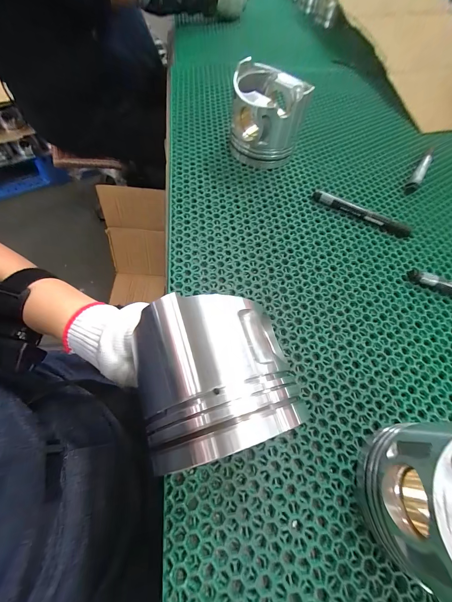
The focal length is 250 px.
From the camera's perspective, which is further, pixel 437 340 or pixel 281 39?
pixel 281 39

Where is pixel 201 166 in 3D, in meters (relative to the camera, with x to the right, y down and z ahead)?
(-0.038, -0.210, 0.388)

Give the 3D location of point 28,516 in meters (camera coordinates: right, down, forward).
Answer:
(-0.154, 0.168, 0.194)

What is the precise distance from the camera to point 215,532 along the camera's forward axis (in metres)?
0.197

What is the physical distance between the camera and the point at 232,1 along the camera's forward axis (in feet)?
1.882

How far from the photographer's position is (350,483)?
0.711 feet

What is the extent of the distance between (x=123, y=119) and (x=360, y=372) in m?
1.081

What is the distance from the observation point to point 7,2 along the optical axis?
0.636m

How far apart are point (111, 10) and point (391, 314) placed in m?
0.753

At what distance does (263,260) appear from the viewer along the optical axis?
1.045 ft

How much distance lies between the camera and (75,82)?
77.9cm

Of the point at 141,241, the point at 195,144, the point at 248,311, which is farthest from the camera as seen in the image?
the point at 141,241

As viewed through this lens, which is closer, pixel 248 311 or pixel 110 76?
pixel 248 311

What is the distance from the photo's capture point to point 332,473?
22.1cm

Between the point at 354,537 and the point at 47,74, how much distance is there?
4.151 ft

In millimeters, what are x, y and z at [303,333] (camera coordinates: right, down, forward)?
(86, 36, 278)

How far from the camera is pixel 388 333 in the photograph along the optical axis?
0.933 ft

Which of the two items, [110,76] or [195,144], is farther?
[110,76]

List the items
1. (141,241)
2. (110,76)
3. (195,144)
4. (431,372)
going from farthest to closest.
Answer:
(141,241) → (110,76) → (195,144) → (431,372)

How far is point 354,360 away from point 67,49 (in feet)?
3.337

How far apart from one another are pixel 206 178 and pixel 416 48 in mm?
578

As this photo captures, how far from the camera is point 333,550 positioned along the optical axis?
7.72 inches
